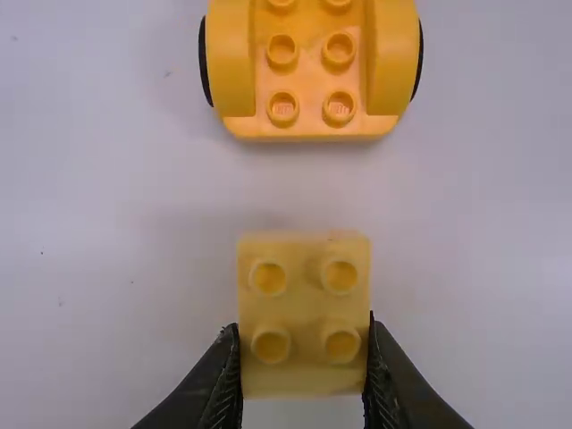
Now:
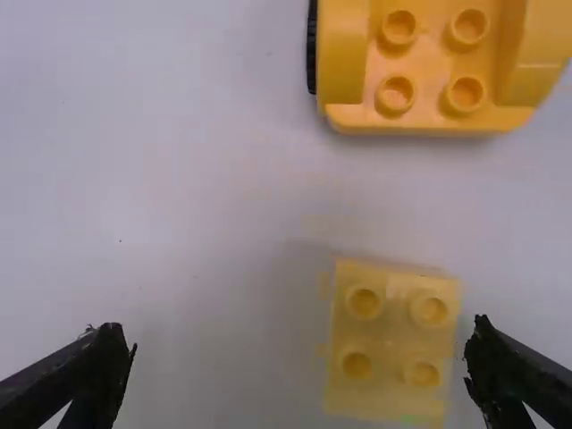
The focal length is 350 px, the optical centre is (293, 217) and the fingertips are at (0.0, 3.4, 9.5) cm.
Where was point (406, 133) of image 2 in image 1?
[299, 140]
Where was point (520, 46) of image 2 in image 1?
[376, 67]
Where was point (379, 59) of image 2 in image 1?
[267, 76]
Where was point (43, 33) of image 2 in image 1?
out of view
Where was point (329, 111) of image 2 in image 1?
[226, 123]
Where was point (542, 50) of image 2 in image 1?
[393, 70]
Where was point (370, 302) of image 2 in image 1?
[276, 276]
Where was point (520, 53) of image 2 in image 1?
[377, 72]
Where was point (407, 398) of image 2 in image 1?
[325, 371]
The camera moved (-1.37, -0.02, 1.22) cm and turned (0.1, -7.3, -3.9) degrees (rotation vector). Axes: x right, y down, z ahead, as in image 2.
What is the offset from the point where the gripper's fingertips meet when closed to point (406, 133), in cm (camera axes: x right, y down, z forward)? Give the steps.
In image 1: (299, 140)
Lens distortion: small
Without the rotation = (299, 140) rotated by (-0.1, 7.3, 3.9) degrees = (349, 142)
Shift in x = 349 - 406 = -57 px
Pixels from centre = 349 - 293 = 56 px
Depth = (focal length * move right - pixels from centre * move ahead) / shift = (350 * (-1.37) - 56 * 1.22) / (-57) = (-479.5 - 68.32) / (-57) = -547.82 / (-57) = 9.6 cm
Right of the camera = (x - centre x) * depth / focal length = (406 - 293) * 9.6 / 350 = 3.1 cm
Down from the camera = (y - centre y) * depth / focal length = (133 - 217) * 9.6 / 350 = -2.3 cm
Offset = (right, down, depth) - fingertips = (3.1, -2.3, 9.6) - (0.0, 3.4, 9.5) = (3.1, -5.7, 0.1) cm
If I closed now, would that point be between the fingertips? no
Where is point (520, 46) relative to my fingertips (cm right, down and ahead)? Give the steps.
In image 1: (376, 67)
Lens distortion: small
Without the rotation = (376, 67) rotated by (-0.1, 7.3, 3.9) degrees = (435, 69)
Shift in x = 435 - 520 = -85 px
Pixels from centre = 435 - 293 = 142 px
Depth = (focal length * move right - pixels from centre * move ahead) / shift = (350 * (-1.37) - 142 * 1.22) / (-85) = (-479.5 - 173.24) / (-85) = -652.74 / (-85) = 7.7 cm
Right of the camera = (x - centre x) * depth / focal length = (520 - 293) * 7.7 / 350 = 5.0 cm
Down from the camera = (y - centre y) * depth / focal length = (46 - 217) * 7.7 / 350 = -3.8 cm
Offset = (right, down, depth) - fingertips = (5.0, -3.8, 7.7) - (0.0, 3.4, 9.5) = (5.0, -7.2, -1.8) cm
If I closed now, would that point be between the fingertips? no
